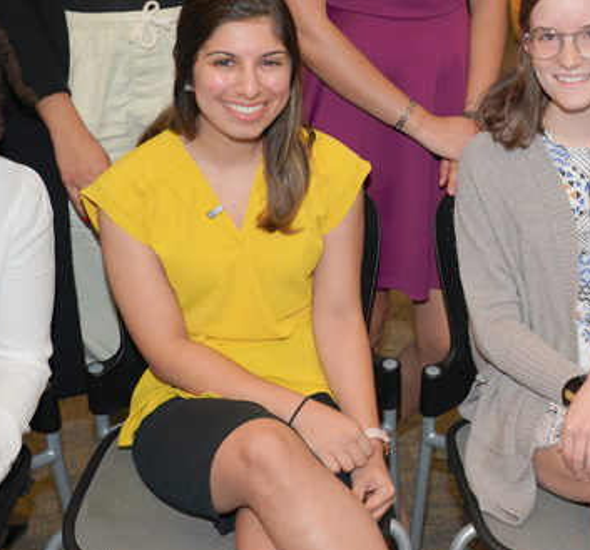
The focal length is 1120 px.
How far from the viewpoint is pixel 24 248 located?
6.32ft

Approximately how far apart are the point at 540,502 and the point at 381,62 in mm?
884

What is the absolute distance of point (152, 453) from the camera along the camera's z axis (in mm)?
1912

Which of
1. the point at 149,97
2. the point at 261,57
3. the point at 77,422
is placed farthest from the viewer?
the point at 77,422

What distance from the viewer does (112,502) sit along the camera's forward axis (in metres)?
1.95

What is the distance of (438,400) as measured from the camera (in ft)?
6.85

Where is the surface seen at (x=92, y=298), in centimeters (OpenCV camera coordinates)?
(-43, 5, 245)

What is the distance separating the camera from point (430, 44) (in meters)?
2.21

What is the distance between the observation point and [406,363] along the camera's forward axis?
252 cm

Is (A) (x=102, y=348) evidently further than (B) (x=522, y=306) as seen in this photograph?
Yes

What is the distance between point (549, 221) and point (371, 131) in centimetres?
45

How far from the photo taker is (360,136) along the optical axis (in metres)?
2.25

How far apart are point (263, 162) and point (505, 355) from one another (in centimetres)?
54

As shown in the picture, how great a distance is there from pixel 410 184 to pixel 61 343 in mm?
791

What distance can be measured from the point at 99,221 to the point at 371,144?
1.93 feet

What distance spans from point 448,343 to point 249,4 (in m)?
0.90

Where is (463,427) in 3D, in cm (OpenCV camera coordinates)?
(32, 28, 212)

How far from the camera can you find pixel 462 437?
2.10 m

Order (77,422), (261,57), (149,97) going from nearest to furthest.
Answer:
(261,57) < (149,97) < (77,422)

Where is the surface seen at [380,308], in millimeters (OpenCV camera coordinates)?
(185, 71, 2440)

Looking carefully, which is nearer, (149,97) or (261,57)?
(261,57)

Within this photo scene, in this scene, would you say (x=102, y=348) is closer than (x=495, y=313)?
No

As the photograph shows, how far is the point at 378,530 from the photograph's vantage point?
179 cm
